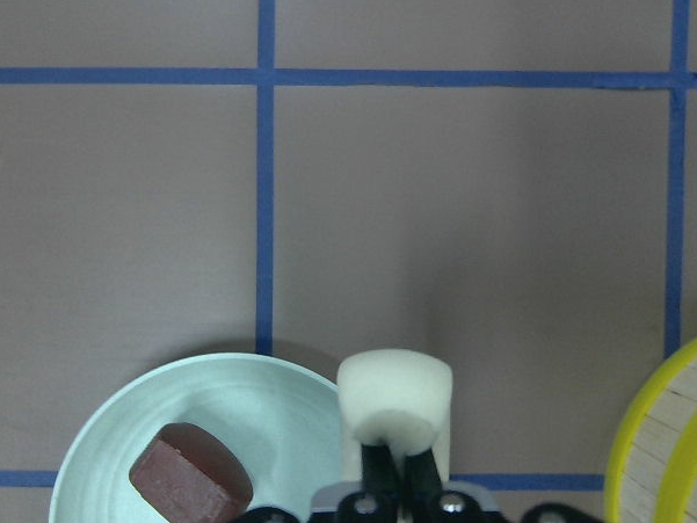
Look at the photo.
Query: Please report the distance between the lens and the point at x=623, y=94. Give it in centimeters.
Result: 31.5 centimeters.
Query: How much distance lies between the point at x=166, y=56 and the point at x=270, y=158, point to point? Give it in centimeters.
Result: 8.6 centimeters.
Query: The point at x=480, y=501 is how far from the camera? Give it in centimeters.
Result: 12.0 centimeters.
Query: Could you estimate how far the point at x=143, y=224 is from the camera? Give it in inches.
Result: 12.5 inches.
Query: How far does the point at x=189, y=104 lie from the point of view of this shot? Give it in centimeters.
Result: 31.8 centimeters.
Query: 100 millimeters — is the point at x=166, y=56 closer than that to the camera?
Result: No.
